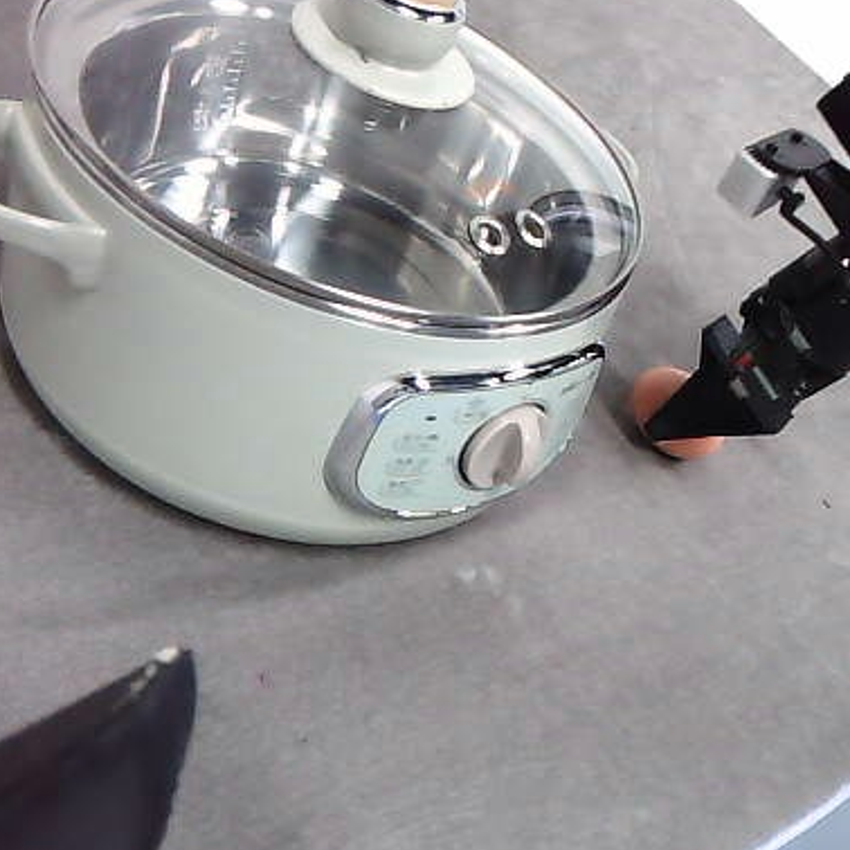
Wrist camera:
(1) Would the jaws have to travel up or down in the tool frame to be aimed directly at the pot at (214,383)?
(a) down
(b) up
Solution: (a) down
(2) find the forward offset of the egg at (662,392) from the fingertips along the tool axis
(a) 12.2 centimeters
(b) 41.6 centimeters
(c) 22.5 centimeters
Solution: (b) 41.6 centimeters
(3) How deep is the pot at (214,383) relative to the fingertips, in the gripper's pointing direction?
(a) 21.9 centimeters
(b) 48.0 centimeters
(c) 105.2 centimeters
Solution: (a) 21.9 centimeters
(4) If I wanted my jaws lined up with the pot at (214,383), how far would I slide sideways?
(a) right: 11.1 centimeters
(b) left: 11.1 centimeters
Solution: (b) left: 11.1 centimeters
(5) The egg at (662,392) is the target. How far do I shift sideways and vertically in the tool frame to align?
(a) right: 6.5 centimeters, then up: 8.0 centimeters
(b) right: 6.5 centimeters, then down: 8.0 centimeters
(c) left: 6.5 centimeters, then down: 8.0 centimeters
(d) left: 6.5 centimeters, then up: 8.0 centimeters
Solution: (b) right: 6.5 centimeters, then down: 8.0 centimeters
